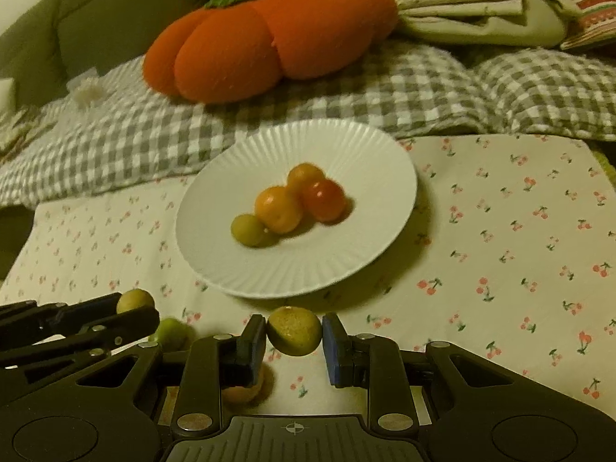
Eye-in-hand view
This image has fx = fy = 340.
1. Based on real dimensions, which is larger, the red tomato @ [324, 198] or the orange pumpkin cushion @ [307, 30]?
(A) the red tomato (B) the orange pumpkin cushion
B
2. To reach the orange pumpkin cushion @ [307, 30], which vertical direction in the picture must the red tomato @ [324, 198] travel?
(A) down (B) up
B
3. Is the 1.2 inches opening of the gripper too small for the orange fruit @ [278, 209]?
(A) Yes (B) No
A
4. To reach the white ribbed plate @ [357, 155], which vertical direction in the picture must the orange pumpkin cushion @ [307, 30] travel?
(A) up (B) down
B
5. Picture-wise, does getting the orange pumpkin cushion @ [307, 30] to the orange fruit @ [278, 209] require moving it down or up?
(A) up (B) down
B
